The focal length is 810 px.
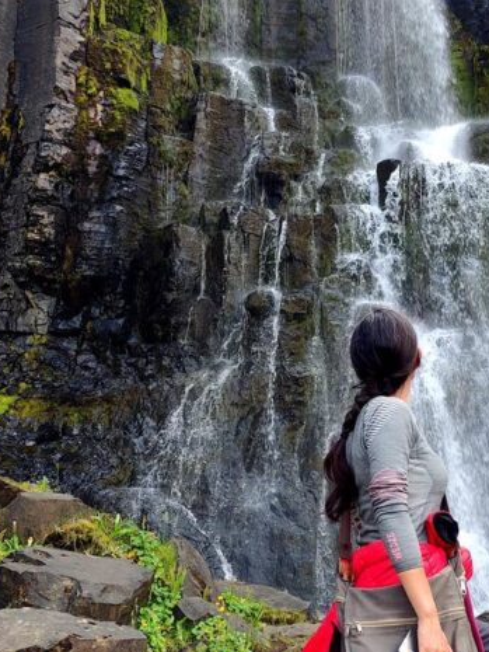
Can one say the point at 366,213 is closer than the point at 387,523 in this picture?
No

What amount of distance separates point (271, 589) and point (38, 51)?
12.9 metres

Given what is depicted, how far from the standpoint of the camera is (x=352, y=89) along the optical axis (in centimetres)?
2250

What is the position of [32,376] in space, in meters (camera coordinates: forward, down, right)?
(15.69, 0.93, -3.86)

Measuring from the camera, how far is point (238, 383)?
1427 cm

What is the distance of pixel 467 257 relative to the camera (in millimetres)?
16528

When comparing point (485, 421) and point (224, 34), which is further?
point (224, 34)

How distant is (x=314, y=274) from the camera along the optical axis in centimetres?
1549

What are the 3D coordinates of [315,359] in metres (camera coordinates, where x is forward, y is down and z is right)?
(14.25, 0.58, 1.28)

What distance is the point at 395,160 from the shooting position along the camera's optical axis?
17.3 metres

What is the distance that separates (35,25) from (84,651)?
55.0ft

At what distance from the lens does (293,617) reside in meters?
8.04

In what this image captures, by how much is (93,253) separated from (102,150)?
7.48 feet

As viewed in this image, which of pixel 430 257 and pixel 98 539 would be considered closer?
pixel 98 539

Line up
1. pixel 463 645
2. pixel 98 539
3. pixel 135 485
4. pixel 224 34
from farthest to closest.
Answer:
pixel 224 34 → pixel 135 485 → pixel 98 539 → pixel 463 645

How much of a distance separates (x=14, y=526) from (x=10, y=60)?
45.1 ft

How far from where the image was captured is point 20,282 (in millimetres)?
16635

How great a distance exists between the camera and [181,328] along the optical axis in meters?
15.4

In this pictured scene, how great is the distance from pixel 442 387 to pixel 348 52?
503 inches

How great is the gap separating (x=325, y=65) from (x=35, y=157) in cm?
950

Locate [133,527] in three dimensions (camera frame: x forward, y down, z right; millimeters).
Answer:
(7242, 1742, -933)

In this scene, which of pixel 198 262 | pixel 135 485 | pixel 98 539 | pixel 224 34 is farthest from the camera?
pixel 224 34

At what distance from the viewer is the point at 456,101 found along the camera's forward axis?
903 inches
